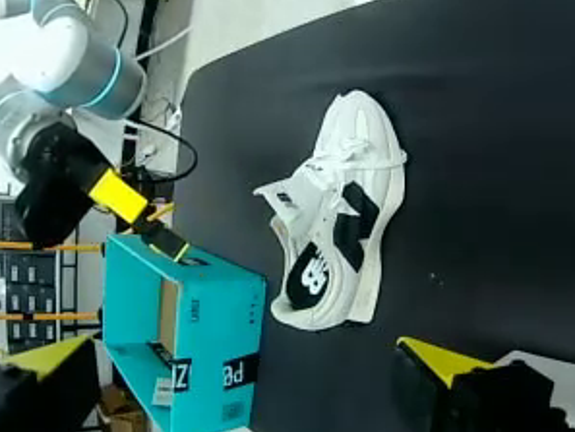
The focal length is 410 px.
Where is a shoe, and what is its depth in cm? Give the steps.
Position in the image: (339, 200)
Edges: (295, 327), (354, 92)
Apparent size = sqrt((354 - 295)**2 + (327 - 92)**2) = 242 px
Actual size ~ 28.2 cm
Depth = focal length * actual size / apparent size = 410 * 28.2 / 242 = 47.8 cm
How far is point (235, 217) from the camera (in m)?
0.744
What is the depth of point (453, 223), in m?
0.392
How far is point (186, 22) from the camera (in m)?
2.832
